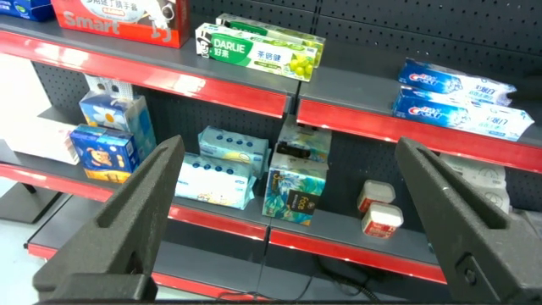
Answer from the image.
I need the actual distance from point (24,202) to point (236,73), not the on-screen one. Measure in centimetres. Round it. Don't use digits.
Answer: One hundred thirty-three centimetres
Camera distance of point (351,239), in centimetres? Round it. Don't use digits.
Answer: Seventy-five centimetres
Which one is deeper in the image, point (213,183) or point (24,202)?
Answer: Point (24,202)
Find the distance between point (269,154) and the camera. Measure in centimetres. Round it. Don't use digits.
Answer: Eighty-six centimetres
